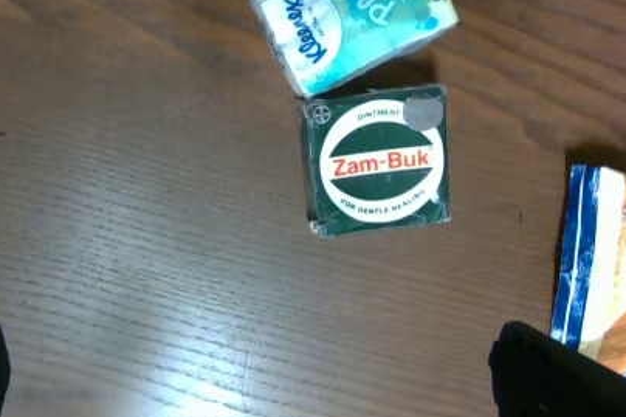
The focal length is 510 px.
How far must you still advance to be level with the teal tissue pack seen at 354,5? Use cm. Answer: 14.1 cm.
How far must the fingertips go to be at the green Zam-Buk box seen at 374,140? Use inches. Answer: 5.8 in.
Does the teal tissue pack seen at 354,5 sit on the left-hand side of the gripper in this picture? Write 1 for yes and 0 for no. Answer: 0
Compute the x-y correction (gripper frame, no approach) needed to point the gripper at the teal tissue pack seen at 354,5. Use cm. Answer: Right 4.4 cm / up 4.4 cm.
